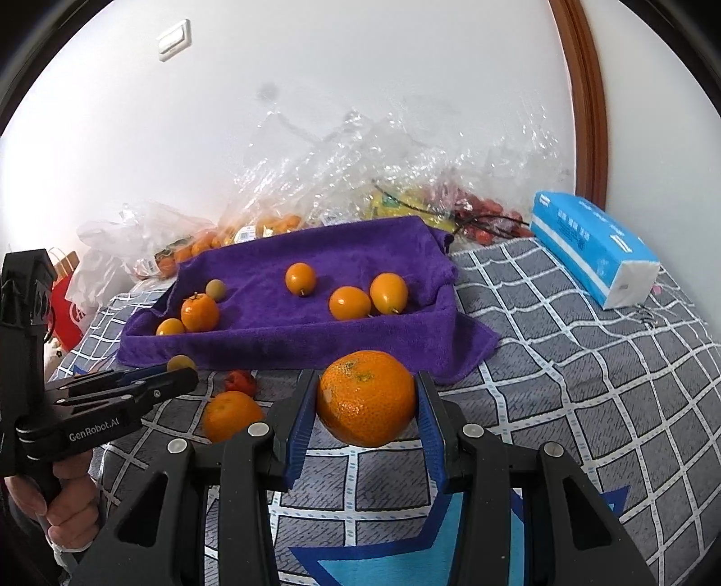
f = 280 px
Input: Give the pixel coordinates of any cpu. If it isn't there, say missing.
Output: missing
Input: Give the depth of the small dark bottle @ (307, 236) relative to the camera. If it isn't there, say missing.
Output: missing
